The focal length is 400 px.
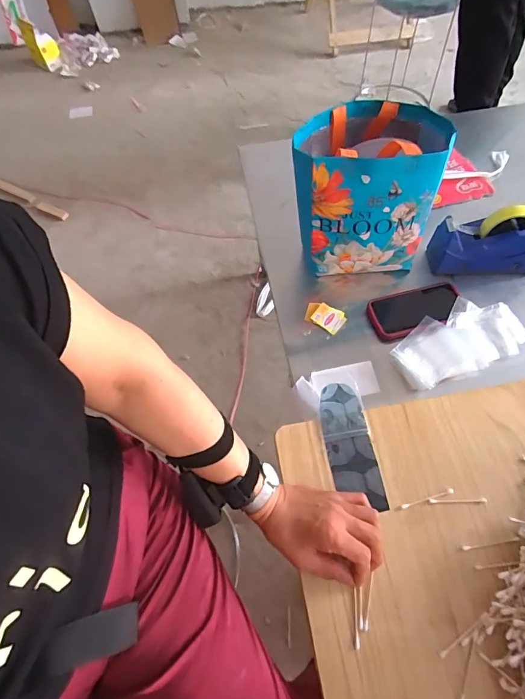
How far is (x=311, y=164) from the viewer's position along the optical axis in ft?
1.91

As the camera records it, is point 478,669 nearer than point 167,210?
Yes

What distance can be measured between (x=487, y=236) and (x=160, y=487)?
0.68 m

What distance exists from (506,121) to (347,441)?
0.98 m

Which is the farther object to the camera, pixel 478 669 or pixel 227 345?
pixel 227 345

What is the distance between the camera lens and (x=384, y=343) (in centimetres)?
69.4

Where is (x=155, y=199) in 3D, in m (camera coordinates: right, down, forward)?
(-0.489, -0.692, 1.815)

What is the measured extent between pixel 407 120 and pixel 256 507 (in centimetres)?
64.5

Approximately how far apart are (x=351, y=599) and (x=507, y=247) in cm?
62.9

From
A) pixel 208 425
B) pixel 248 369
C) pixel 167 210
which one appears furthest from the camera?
pixel 167 210

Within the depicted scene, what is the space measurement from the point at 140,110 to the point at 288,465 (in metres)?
2.12

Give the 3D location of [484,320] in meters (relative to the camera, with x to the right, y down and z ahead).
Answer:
(0.401, -0.052, 0.694)

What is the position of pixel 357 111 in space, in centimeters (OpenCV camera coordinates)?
(16.5, -41.1, 65.9)

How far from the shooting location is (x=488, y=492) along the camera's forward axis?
50.9 centimetres

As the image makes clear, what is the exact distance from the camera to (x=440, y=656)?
0.43 metres

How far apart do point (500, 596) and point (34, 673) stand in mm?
446

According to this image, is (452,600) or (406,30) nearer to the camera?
(452,600)

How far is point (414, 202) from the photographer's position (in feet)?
2.04

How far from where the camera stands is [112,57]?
7.337 feet

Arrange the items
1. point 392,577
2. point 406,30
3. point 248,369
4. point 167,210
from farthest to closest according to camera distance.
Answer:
point 406,30 > point 167,210 > point 248,369 > point 392,577

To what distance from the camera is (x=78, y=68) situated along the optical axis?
2171 millimetres

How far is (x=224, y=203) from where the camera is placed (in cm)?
164.5

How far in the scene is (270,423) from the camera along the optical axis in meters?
1.15
